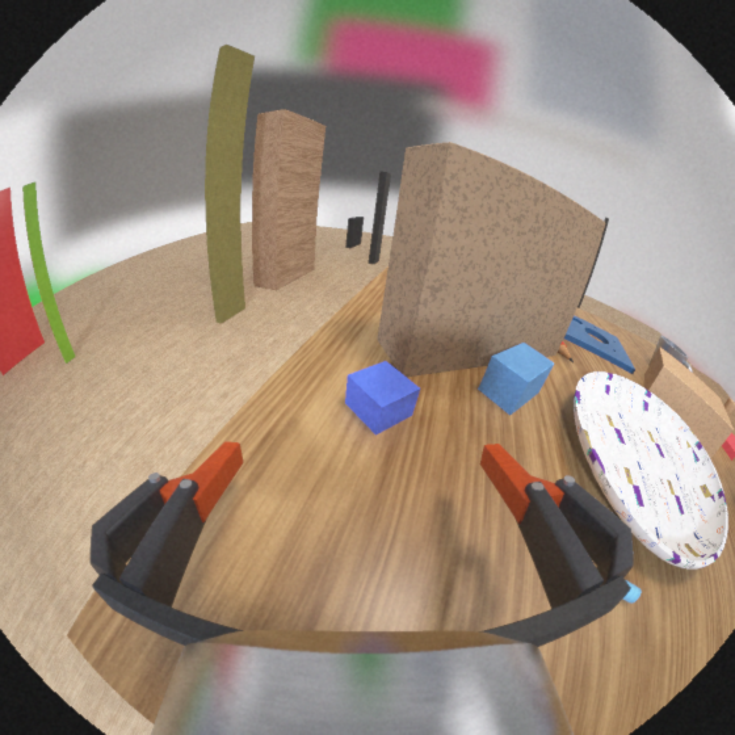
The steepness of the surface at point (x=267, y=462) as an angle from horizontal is 0 deg.
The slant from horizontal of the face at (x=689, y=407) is 90 deg.
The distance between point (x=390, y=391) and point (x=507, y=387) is 0.097 m.
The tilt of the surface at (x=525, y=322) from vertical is 0 deg.
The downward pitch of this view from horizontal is 36 deg.
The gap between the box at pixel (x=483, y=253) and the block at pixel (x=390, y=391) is 0.023 m.
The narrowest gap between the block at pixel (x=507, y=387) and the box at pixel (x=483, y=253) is 0.013 m.
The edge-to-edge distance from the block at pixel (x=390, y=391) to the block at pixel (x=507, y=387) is 0.071 m.
